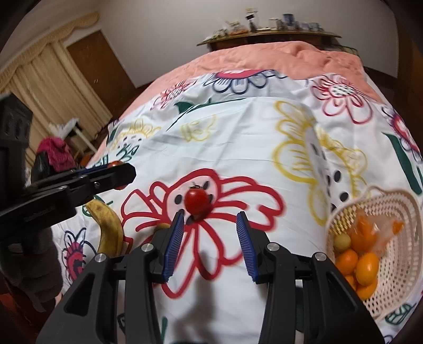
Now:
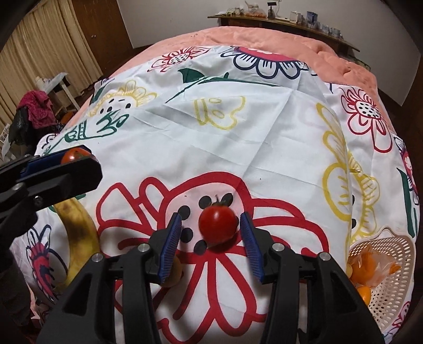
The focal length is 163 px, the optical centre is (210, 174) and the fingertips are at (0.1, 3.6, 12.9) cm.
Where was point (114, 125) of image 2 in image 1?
[129, 154]
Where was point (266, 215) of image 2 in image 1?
[230, 188]
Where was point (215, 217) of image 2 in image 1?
[192, 195]
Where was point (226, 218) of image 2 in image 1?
[201, 195]
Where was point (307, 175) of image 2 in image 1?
[261, 155]
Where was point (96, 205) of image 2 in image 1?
[121, 206]
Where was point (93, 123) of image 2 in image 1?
[114, 155]
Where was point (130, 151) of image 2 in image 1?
[142, 169]
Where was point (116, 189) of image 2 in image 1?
[134, 193]
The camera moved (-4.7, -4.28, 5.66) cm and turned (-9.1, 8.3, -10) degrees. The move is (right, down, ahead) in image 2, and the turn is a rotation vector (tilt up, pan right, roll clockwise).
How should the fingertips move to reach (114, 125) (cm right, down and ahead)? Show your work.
Same point in image 1: (129, 154)
Lens distortion: too large to triangulate
Depth by eye ≈ 19.7 cm
Right of the camera ≈ -13.7 cm
Down from the camera ≈ -7.1 cm
Offset = (right, down, depth) - fingertips = (-13.7, -7.1, 19.7) - (0.1, 3.6, 12.9) = (-13.8, -10.7, 6.8) cm
If I closed now, would that point be between the fingertips? no
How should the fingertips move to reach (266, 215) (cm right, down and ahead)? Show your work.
Same point in image 1: (230, 188)
Lens distortion: small
Without the rotation = (230, 188) rotated by (9.1, -8.3, 10) degrees = (206, 163)
Parallax in x = 206 - 266 = -60 px
Pixels from centre = 206 - 210 = -4 px
Depth = (focal length · move right - pixels from centre · move ahead) / parallax = (163 · (-4.7) - (-4) · 5.66) / (-60) = (-766.1 - (-22.64)) / (-60) = -743.46 / (-60) = 12.4 cm
Right of the camera ≈ 4.5 cm
Down from the camera ≈ 3.3 cm
Offset = (right, down, depth) - fingertips = (4.5, 3.3, 12.4) - (0.1, 3.6, 12.9) = (4.4, -0.3, -0.5) cm
If I closed now, would that point be between the fingertips? maybe
